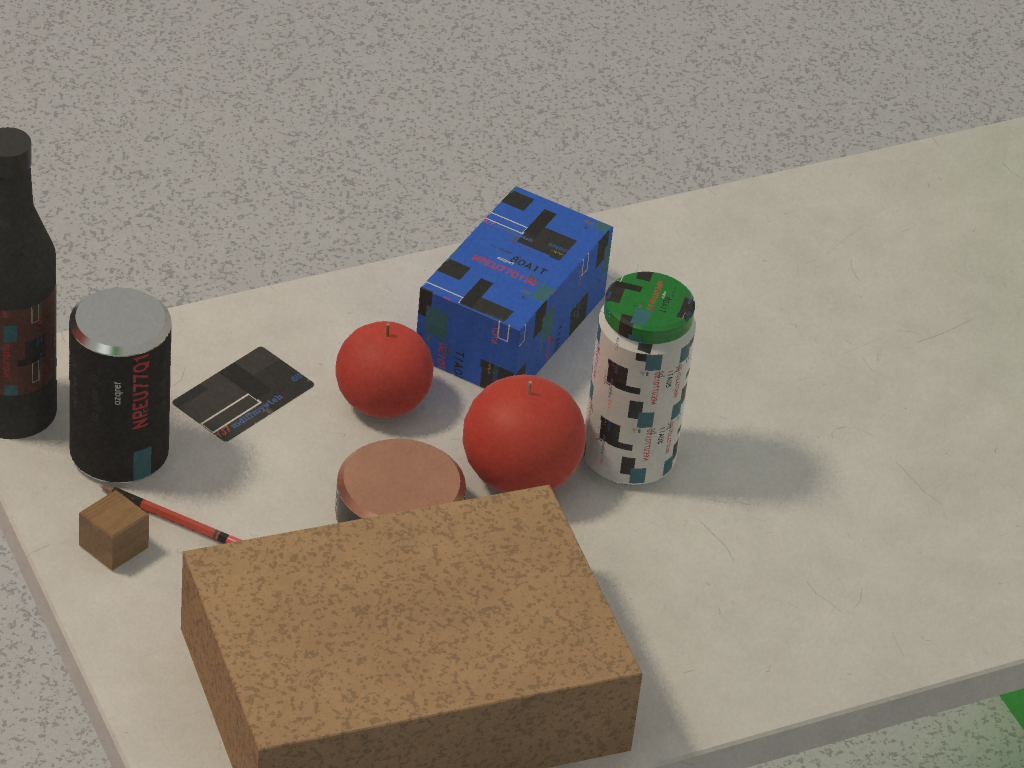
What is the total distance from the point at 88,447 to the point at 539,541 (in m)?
0.315

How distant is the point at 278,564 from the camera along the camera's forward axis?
2.266 meters

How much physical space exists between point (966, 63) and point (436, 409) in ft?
5.435

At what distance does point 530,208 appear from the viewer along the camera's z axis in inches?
100.52

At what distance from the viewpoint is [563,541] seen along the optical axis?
230.1 centimetres

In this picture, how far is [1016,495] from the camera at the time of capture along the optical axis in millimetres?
2471

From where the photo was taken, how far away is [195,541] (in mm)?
2376

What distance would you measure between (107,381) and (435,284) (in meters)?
0.260

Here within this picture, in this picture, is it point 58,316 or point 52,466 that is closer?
point 52,466

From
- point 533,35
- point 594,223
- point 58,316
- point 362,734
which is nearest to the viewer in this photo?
point 362,734

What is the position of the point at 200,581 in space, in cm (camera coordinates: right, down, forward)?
(-19.3, 12.2, 225.0)

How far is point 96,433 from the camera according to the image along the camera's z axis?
2.378 meters

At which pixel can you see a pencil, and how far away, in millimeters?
(175,517), 2382 millimeters

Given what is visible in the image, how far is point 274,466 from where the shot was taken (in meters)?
2.435

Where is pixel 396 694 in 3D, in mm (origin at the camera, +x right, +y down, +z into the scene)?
(-70, 188, 2193)

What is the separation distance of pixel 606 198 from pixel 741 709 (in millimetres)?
1531

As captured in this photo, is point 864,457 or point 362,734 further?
point 864,457

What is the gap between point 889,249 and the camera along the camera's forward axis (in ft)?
8.711
